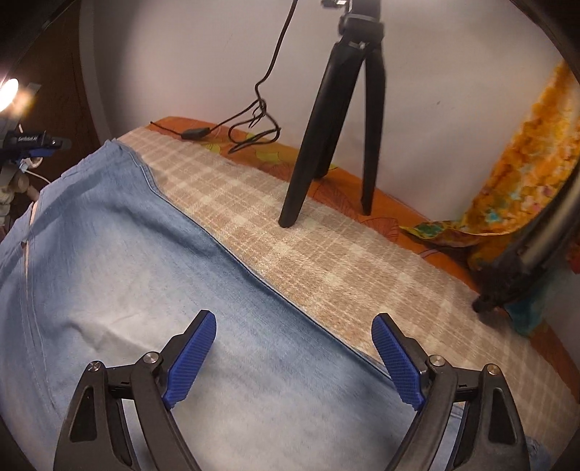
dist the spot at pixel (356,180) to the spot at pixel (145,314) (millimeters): 242
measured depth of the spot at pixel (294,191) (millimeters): 173
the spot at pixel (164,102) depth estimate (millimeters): 377
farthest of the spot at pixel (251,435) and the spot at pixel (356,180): spot at pixel (356,180)
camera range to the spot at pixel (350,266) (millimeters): 167
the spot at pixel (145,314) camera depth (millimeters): 130
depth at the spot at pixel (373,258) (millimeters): 171
